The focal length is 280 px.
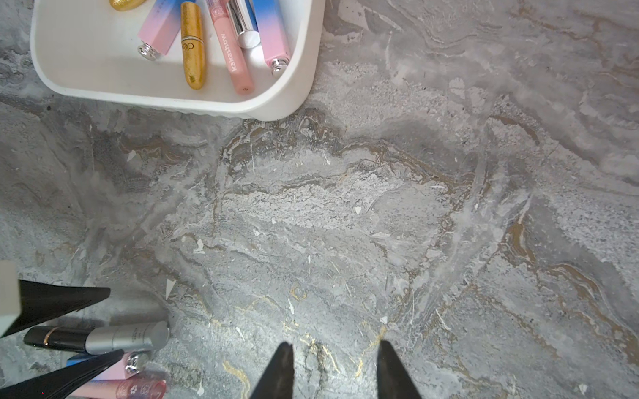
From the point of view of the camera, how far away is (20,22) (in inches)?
14.14

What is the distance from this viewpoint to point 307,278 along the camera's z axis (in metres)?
0.251

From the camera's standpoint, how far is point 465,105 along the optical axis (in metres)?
0.220

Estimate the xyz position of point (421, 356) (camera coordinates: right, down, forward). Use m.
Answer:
(0.083, 0.117, 0.223)

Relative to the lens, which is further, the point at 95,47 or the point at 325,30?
the point at 95,47

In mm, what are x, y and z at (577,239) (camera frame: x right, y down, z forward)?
(190, 27, 197)

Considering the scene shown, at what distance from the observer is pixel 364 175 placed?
24.0 centimetres

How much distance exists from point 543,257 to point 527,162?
0.067m

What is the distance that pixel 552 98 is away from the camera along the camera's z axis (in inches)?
8.03

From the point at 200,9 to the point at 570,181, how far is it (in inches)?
14.01

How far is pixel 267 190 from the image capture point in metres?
0.265

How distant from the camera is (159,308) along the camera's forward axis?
0.954ft

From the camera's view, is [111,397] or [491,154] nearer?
[491,154]

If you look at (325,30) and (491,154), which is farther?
(325,30)

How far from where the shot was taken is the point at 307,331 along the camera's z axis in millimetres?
249

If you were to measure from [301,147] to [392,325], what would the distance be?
161 millimetres
